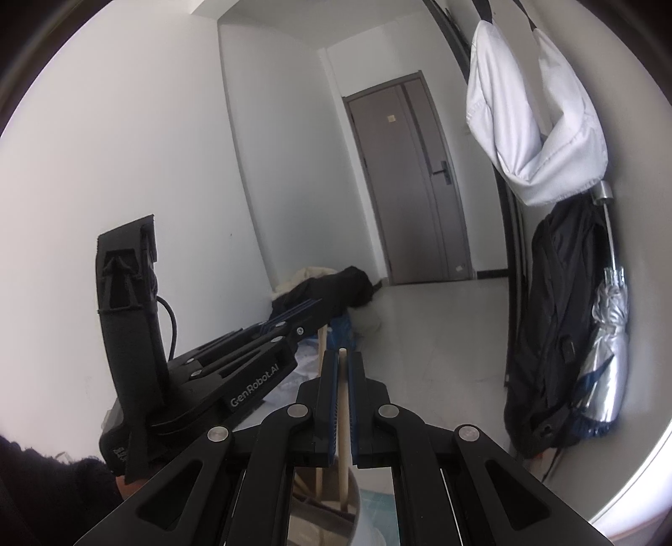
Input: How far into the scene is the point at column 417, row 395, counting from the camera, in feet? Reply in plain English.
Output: The point at column 417, row 395 is at a depth of 3.4 ft.
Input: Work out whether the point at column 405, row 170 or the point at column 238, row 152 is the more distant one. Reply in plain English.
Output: Looking at the point at column 405, row 170 and the point at column 238, row 152, the one further back is the point at column 405, row 170.
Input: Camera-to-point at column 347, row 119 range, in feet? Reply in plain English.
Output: The camera depth at the point at column 347, row 119 is 7.1 ft.
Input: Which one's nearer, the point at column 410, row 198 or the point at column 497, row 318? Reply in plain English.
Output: Out of the point at column 410, row 198 and the point at column 497, row 318, closest to the camera is the point at column 497, row 318.
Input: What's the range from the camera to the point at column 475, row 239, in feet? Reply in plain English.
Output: The camera is separated from the point at column 475, row 239 by 6.8 ft.
